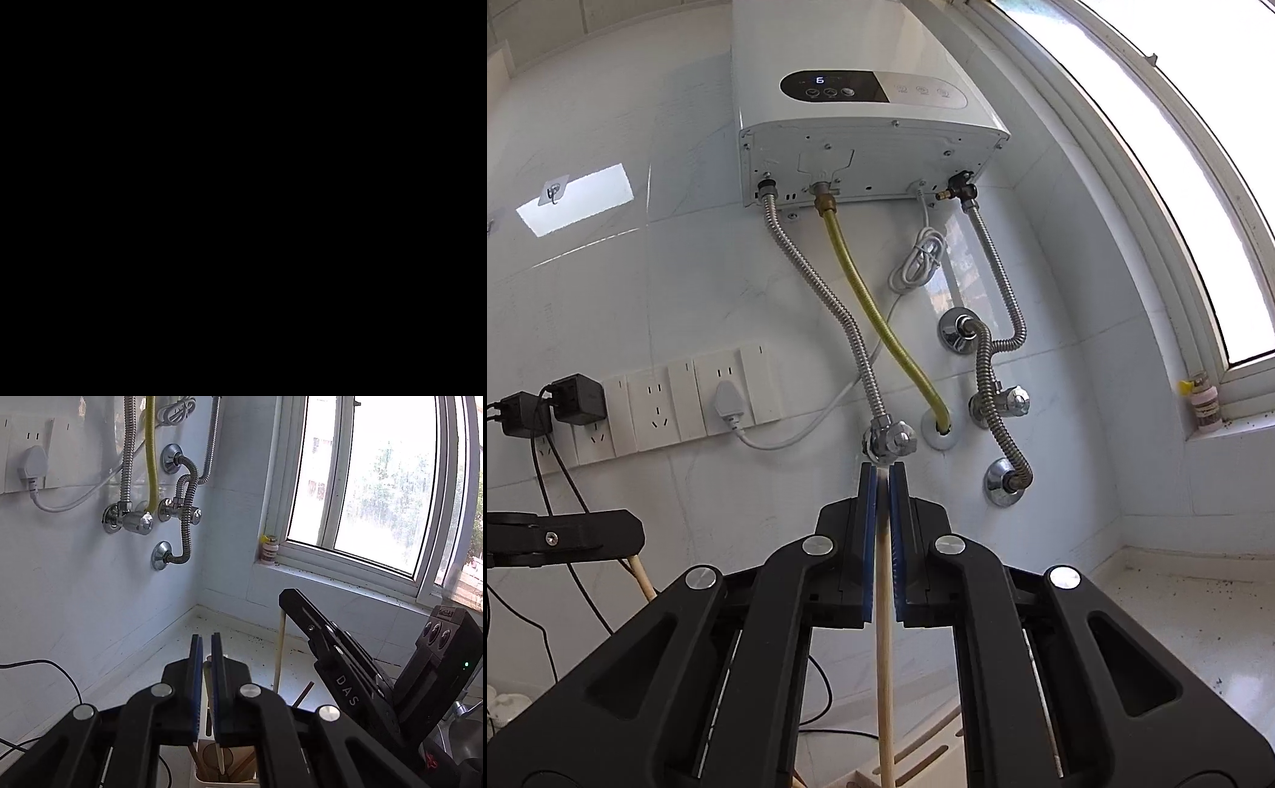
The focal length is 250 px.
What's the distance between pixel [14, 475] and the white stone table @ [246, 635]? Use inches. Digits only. 27.2
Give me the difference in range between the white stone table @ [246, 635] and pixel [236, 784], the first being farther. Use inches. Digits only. 21.9
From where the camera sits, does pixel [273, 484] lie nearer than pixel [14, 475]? no
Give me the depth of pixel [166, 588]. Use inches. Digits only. 22.9
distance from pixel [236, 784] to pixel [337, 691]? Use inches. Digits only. 6.0
